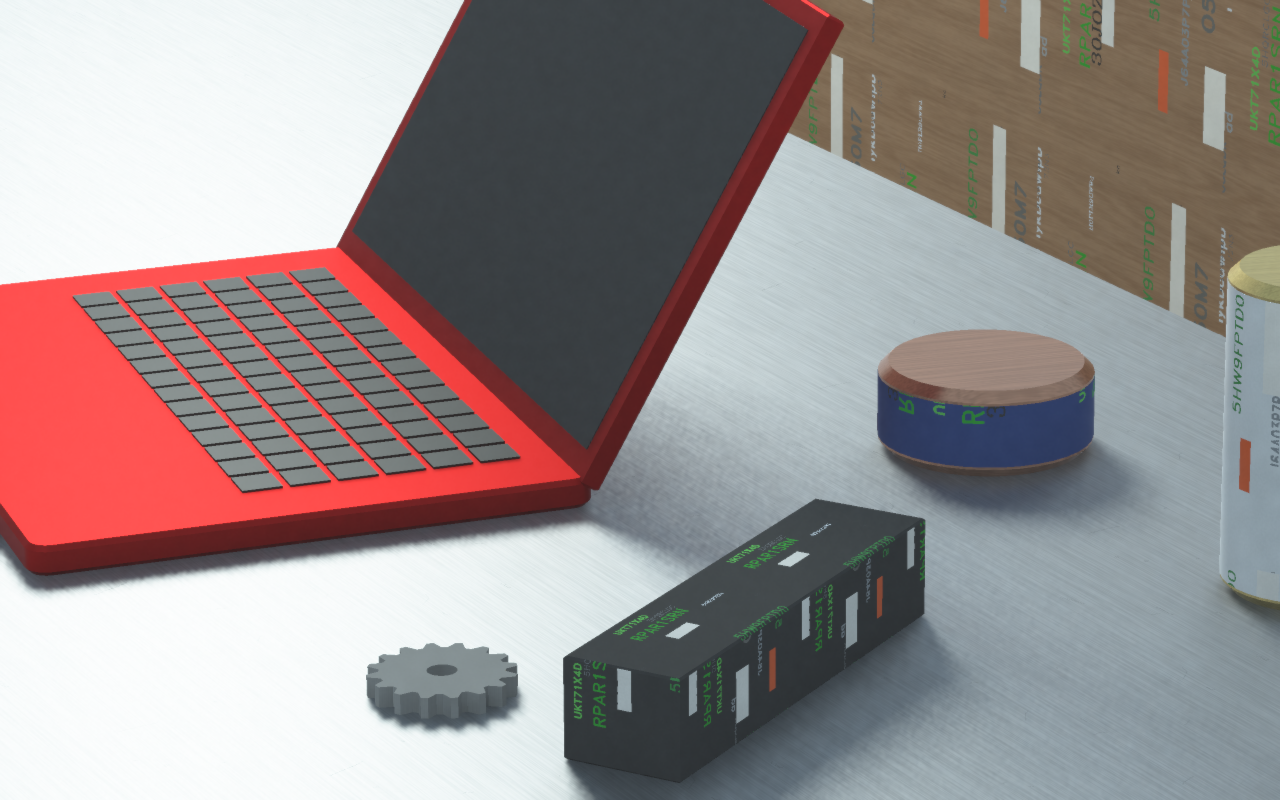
How far away does the box @ 742,640 sit from the point where this was shot?
A: 1.83 m
B: 1.03 m
A: 1.83 m
I'm checking: the spot at 234,485 further than 3.4 m from the camera?
A: Yes
B: No
B: No
The laptop @ 422,306 vs the gear @ 442,680: is the first one nearer the camera?
A: No
B: Yes
A: No
